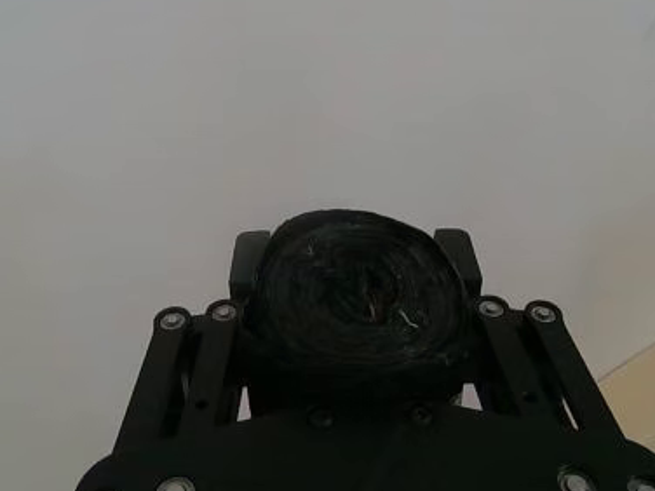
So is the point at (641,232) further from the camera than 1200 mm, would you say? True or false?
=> false
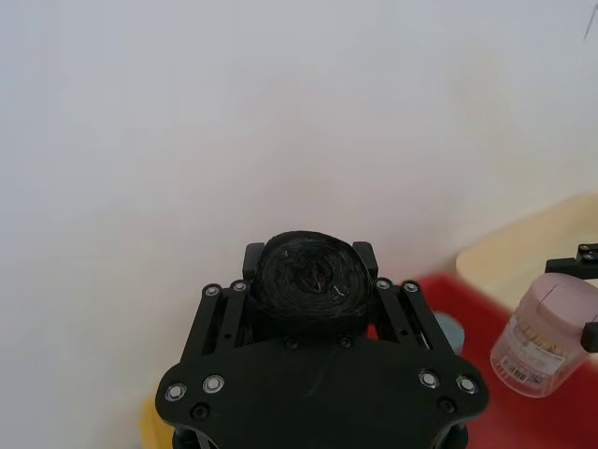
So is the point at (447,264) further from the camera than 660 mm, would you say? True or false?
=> false
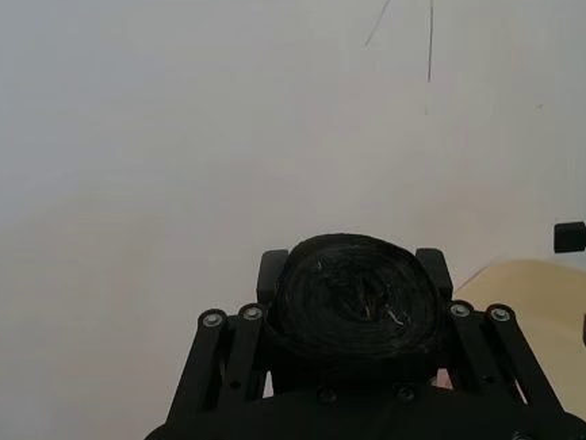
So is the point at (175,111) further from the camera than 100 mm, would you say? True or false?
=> true
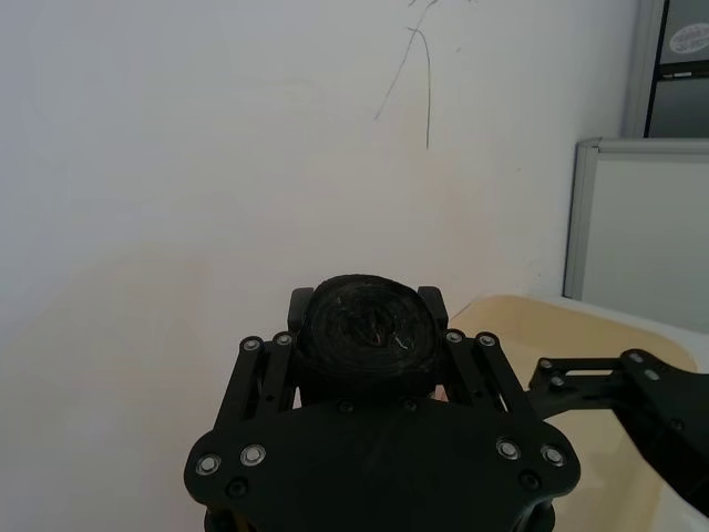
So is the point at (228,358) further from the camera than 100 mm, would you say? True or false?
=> true
